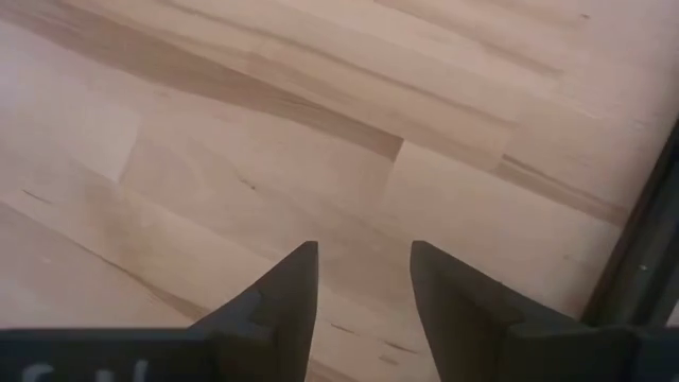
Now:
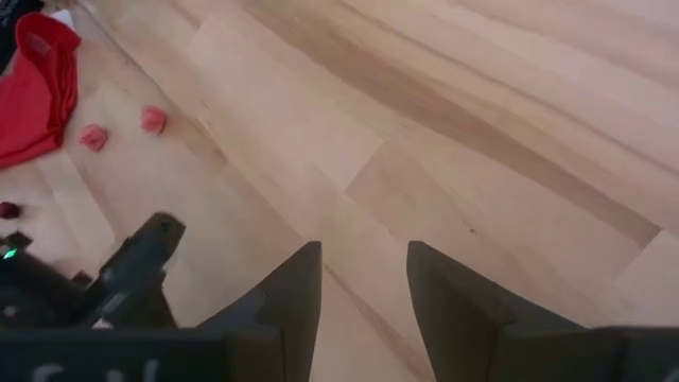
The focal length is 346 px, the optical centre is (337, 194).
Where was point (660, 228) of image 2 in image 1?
[402, 139]
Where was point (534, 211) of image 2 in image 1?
[303, 152]
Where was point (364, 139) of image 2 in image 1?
[122, 119]
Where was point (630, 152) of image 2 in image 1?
[368, 73]
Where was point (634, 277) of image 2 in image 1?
[394, 189]
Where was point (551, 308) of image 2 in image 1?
[337, 240]
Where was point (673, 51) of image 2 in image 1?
out of view
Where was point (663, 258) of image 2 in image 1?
[410, 165]
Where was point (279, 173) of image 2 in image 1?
[39, 183]
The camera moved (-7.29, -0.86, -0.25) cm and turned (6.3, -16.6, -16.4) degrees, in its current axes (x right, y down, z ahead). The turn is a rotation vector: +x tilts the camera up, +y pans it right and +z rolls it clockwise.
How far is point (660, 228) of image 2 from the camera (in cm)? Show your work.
In image 1: (402, 139)
Lens distortion: small
Without the rotation = (402, 139) rotated by (-6.3, 16.6, 16.4) degrees = (522, 211)
Shift in x = 522 − 660 = -138 px
Pixels from centre = 522 − 337 = 185 px
Depth = (focal length × move right − pixels from centre × move ahead) / shift = (346 × (-7.29) − 185 × (-0.25)) / (-138) = (-2522.34 − (-46.25)) / (-138) = -2476.09 / (-138) = 17.9 cm
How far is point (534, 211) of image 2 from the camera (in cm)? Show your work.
In image 1: (303, 152)
Lens distortion: small
Without the rotation = (303, 152) rotated by (-6.3, 16.6, 16.4) degrees = (411, 196)
Shift in x = 411 − 534 = -123 px
Pixels from centre = 411 − 337 = 74 px
Depth = (focal length × move right − pixels from centre × move ahead) / shift = (346 × (-7.29) − 74 × (-0.25)) / (-123) = (-2522.34 − (-18.5)) / (-123) = -2503.84 / (-123) = 20.4 cm
